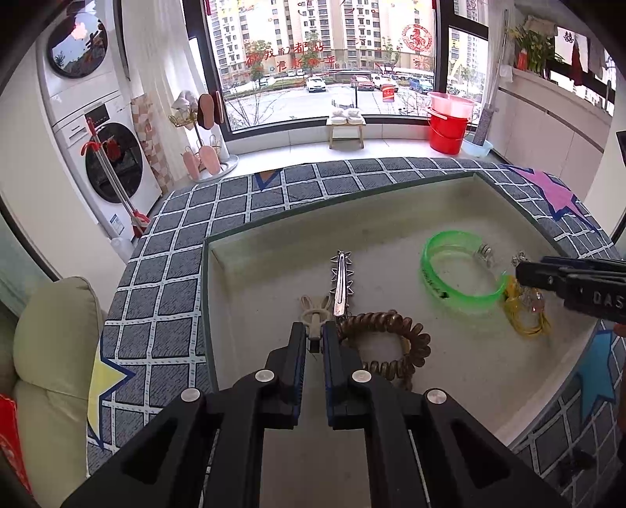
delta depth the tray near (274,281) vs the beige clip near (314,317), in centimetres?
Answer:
4.1 centimeters.
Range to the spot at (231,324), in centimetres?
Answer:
16.0 centimeters.
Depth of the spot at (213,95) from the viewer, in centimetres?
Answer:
116.4 centimeters.
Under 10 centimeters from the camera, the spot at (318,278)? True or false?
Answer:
False.
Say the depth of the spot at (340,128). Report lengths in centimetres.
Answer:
152.7 centimeters.
